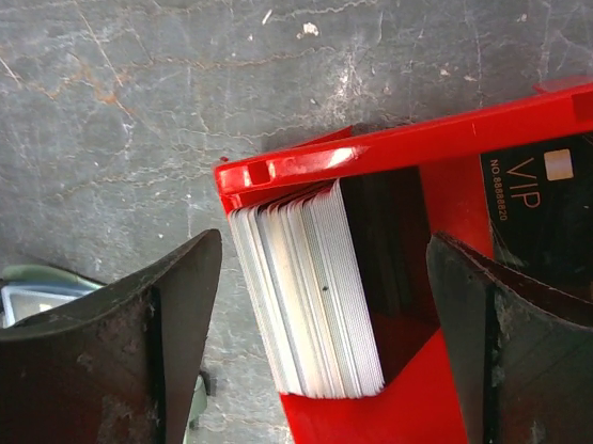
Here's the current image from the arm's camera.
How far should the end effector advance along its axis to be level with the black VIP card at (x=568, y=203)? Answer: Approximately 1.1 centimetres
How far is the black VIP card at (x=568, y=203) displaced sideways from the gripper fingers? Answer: 9.1 centimetres to the right
